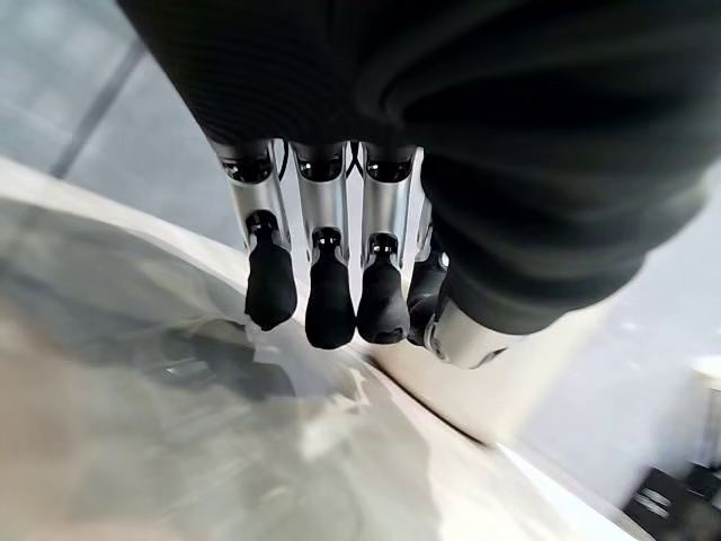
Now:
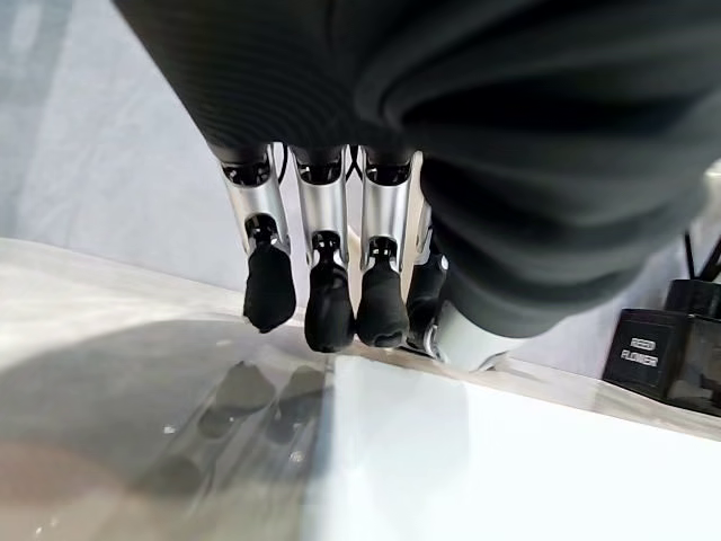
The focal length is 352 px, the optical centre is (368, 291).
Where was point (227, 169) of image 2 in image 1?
on the gripper
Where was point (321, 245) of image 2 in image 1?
on the gripper
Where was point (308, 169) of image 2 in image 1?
on the gripper
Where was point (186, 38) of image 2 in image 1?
on the gripper
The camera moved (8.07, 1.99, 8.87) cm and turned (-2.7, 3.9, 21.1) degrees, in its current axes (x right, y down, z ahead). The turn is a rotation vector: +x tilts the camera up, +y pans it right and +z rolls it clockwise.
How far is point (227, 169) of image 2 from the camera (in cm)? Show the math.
In image 1: it moves with the camera, so can't triangulate
Depth: about 12.5 cm
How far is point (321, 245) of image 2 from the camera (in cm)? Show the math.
In image 1: it moves with the camera, so can't triangulate
Depth: about 12.7 cm
